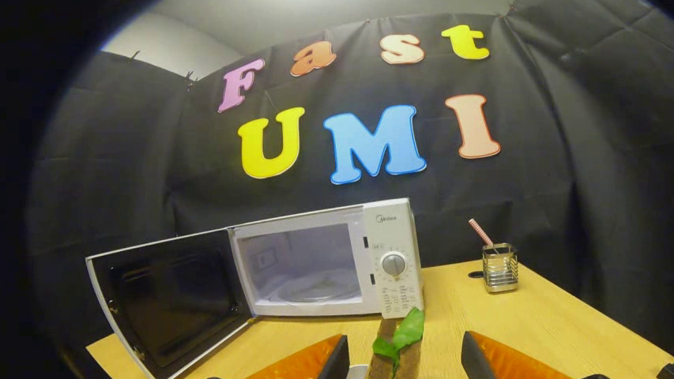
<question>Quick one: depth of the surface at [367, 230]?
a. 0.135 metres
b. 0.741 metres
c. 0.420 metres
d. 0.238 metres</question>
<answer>c.</answer>
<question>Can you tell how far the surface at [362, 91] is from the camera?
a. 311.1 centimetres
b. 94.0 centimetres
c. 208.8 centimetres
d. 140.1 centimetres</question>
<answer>b.</answer>
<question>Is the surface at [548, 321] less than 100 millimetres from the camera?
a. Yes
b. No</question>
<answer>b.</answer>
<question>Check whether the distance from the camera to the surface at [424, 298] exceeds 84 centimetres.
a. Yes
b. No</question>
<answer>b.</answer>
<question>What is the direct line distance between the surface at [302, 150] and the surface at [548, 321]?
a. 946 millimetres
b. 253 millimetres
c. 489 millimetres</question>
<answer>a.</answer>
